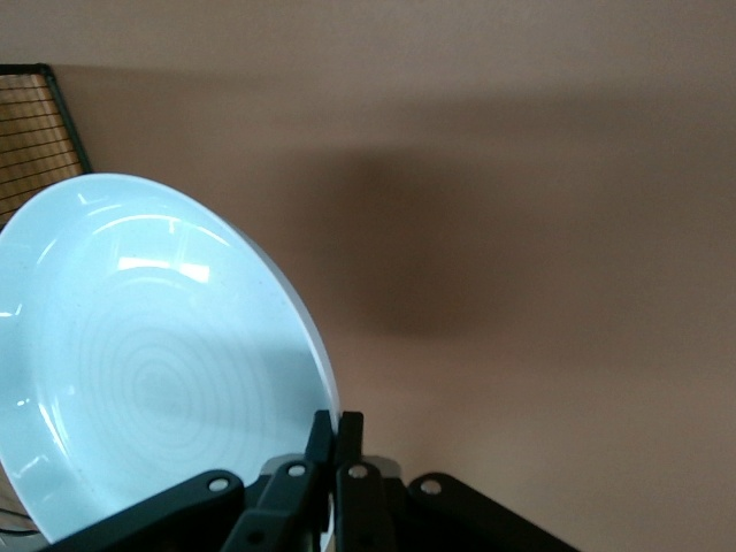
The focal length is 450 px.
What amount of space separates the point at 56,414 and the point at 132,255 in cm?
9.6

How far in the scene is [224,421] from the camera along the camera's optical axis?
0.191 metres

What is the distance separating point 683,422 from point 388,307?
346 millimetres

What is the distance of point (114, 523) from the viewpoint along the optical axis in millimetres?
97

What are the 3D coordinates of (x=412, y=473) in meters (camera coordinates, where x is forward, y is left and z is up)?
(0.609, -0.057, -0.268)

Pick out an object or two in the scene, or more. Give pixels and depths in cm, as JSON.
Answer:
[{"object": "plate", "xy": [150, 368], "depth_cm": 19.5}]

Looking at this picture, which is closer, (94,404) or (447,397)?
(94,404)

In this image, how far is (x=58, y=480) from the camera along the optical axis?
20.7 cm

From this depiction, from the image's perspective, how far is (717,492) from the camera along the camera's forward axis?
0.515 metres

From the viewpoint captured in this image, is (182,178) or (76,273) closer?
(76,273)

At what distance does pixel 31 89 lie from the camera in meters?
0.445

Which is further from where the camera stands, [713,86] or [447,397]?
[447,397]

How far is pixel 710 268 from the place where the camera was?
0.399 metres

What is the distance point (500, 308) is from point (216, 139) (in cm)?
33.7

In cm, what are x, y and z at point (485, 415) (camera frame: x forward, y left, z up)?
(53.4, -13.8, -16.6)

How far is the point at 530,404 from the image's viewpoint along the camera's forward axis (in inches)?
20.18

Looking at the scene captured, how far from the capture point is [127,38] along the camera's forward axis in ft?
1.366

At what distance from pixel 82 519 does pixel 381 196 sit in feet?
1.088
